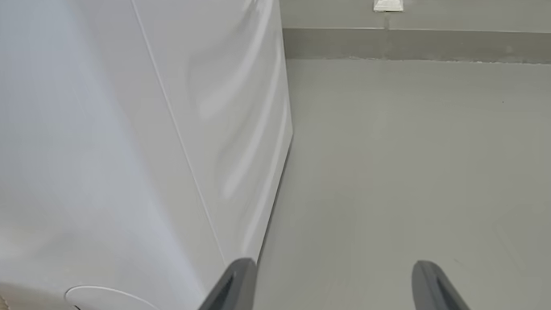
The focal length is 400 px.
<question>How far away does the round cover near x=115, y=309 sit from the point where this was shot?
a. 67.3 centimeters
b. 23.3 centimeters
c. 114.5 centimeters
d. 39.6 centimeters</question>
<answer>d.</answer>
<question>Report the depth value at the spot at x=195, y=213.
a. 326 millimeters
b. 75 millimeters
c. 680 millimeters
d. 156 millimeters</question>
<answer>a.</answer>
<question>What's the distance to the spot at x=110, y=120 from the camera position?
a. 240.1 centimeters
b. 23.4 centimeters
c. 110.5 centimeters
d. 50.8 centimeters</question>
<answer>b.</answer>
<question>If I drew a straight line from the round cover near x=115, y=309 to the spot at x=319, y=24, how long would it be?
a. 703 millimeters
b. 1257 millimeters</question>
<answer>a.</answer>
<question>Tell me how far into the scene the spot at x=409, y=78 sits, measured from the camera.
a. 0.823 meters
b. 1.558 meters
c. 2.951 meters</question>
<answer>a.</answer>
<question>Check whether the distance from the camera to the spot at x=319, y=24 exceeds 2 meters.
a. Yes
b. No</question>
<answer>b.</answer>
